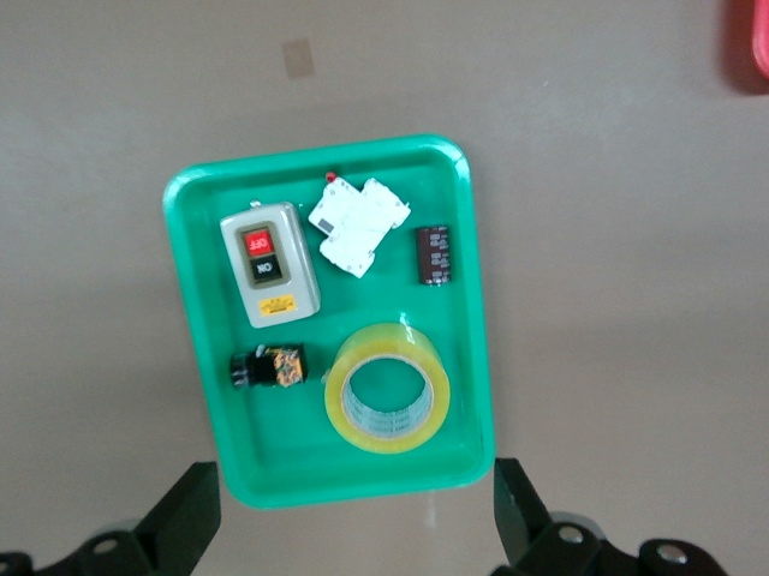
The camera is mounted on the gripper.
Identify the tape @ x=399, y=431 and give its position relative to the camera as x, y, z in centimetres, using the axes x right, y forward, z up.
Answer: (1.0, 42.7, -12.7)
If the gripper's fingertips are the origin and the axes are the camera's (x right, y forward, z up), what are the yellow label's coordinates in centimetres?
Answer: (-8.1, 22.6, 5.2)
